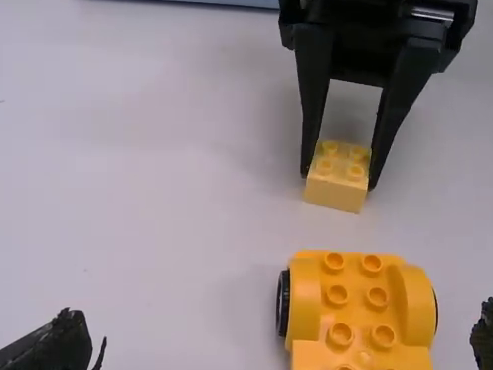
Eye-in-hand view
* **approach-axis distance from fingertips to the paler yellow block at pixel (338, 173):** 0.125 m
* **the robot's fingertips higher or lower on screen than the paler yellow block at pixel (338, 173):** lower
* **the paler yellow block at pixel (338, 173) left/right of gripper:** right
